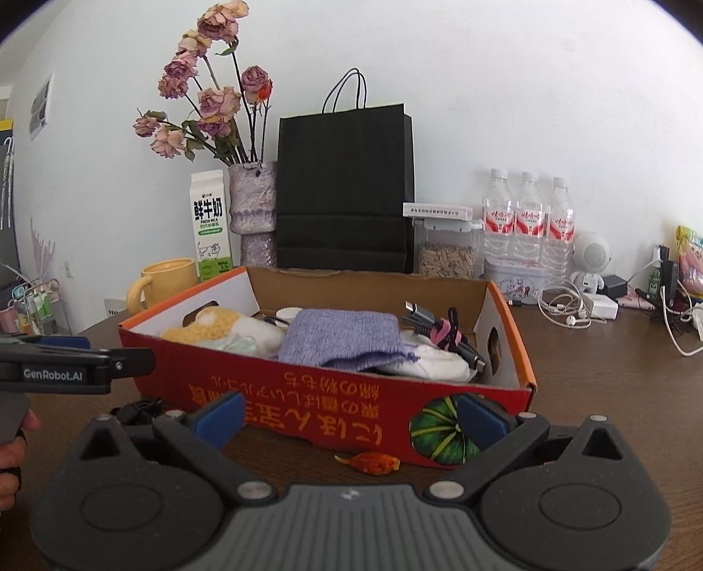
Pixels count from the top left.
Q: How much distance separates the camera from the surface at column 295, row 193? No need to be exact.
A: ~58 cm
Q: I want the one farther from the camera, the surface at column 423, row 478 or the surface at column 309, row 217.
A: the surface at column 309, row 217
Q: Need depth of the surface at column 476, row 62 from the camera. No need to be exact.
A: ~47 cm
Q: Can you tell how far the surface at column 402, row 111 is from the camera? No need to be exact.
A: ~46 cm
